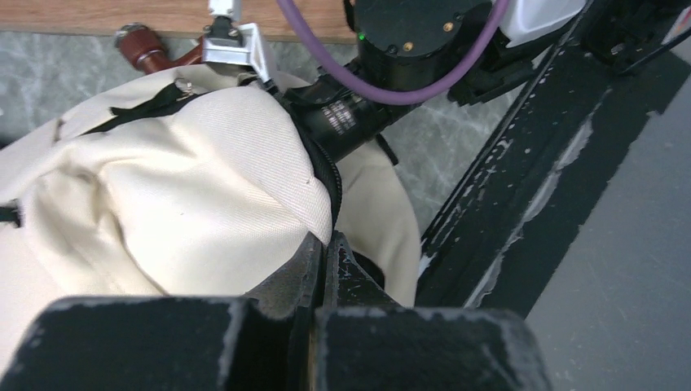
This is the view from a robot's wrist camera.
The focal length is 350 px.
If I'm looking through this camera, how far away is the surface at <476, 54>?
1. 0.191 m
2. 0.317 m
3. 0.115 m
1.
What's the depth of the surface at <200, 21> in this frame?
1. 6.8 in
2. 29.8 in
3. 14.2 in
3.
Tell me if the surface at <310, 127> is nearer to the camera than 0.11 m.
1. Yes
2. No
2.
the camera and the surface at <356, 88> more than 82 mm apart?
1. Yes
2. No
1.
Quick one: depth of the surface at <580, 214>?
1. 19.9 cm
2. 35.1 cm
2.
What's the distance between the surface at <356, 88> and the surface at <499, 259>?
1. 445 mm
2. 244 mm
2.
